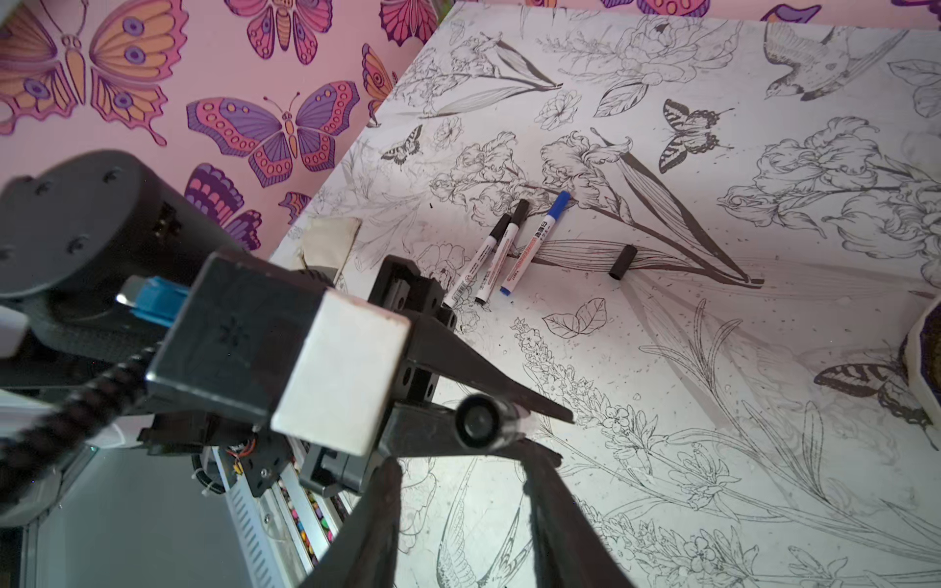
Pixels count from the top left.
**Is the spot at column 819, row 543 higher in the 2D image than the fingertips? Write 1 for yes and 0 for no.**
0.

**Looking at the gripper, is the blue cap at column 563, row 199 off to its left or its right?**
right

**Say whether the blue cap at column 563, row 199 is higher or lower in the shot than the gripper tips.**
In the shot, the blue cap at column 563, row 199 appears higher than the gripper tips.

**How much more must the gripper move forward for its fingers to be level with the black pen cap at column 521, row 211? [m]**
0.35 m along the approach axis.

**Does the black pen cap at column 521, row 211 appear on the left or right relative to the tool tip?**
The answer is right.

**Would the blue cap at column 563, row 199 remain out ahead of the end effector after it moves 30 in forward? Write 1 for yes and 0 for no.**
0

